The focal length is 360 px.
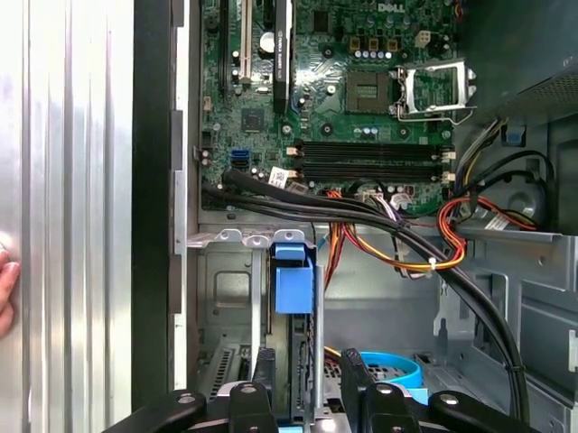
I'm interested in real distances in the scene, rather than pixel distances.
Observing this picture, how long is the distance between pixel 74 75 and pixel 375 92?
29.5 centimetres

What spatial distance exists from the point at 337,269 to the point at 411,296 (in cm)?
8.3

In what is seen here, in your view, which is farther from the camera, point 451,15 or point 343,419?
point 451,15

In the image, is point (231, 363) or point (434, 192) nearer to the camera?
point (231, 363)

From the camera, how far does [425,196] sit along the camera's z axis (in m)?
0.350

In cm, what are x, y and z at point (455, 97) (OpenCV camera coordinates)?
(15.9, -11.7, 33.9)

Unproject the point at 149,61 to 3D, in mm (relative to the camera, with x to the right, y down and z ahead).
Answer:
(-71, -81, 181)

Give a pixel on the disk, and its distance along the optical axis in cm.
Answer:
(294, 353), 20.8 cm

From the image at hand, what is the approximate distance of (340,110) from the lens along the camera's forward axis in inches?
13.51

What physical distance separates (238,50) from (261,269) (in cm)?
22.7

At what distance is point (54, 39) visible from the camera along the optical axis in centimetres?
34.6

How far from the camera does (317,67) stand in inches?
13.46

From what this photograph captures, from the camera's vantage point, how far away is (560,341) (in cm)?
21.5

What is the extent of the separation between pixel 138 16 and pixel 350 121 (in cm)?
21.4

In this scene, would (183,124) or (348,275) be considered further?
(348,275)

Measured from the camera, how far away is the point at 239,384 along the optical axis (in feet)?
0.371

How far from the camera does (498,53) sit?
290 millimetres

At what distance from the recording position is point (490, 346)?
29.2 cm
